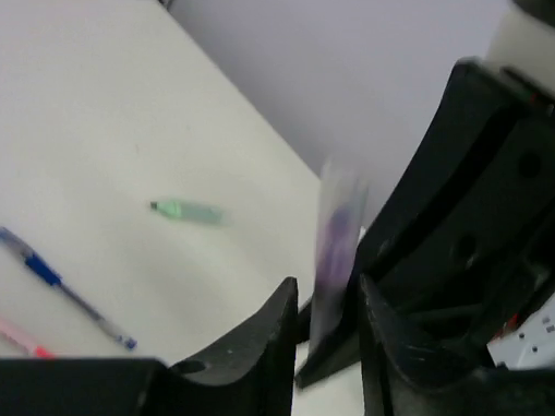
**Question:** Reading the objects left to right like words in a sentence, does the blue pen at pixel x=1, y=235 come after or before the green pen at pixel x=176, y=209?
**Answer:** Before

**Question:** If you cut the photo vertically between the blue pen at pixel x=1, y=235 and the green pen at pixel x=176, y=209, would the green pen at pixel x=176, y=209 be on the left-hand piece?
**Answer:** No

